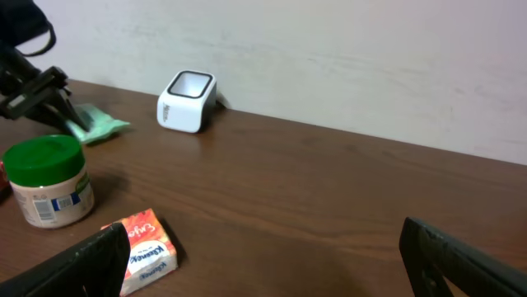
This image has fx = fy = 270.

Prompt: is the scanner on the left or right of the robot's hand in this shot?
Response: Left

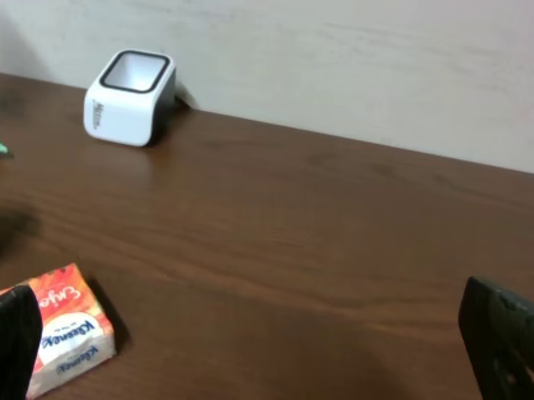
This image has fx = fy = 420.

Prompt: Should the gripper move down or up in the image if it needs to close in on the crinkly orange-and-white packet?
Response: Down

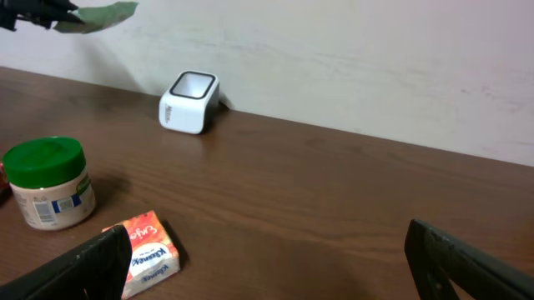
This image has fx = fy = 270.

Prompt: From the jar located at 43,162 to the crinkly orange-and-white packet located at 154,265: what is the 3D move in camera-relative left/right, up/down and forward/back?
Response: 4.5 in to the right, 3.5 in down, 0.8 in back

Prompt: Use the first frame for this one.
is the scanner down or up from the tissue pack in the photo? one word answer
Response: Up

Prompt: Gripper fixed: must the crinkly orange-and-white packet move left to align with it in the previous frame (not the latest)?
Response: No

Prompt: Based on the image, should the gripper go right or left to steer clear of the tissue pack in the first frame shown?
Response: Right

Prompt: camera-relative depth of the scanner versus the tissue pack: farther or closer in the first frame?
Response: Farther

